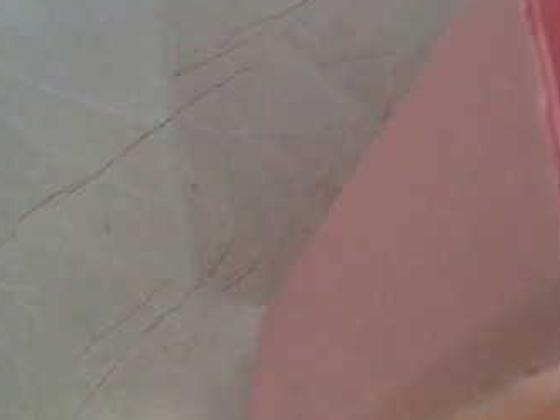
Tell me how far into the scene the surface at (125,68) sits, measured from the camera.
14.3 cm, roughly.
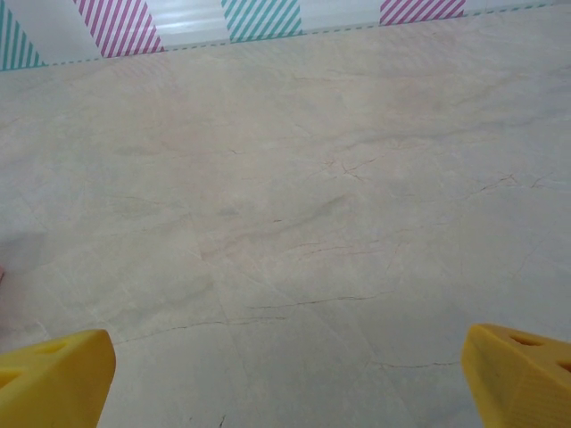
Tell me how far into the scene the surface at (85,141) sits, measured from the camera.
31.1 cm, roughly.
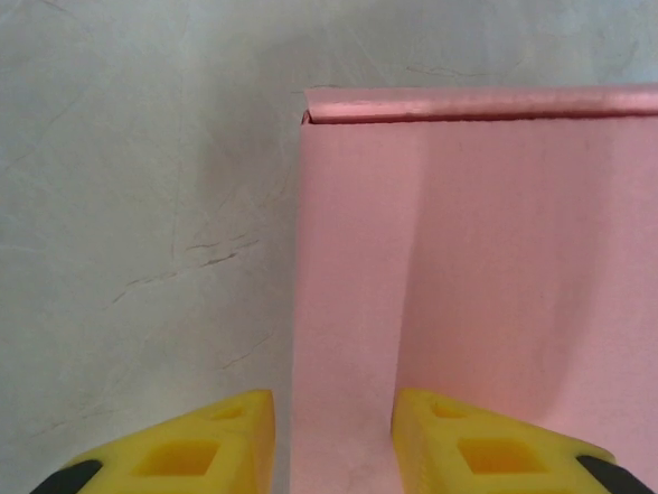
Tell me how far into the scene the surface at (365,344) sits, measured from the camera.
9.8 cm, roughly.
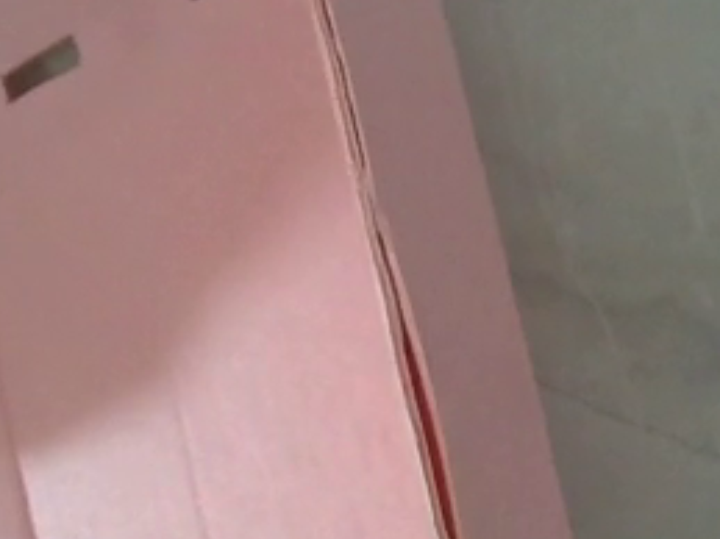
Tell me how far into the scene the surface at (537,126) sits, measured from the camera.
16.1 cm, roughly.
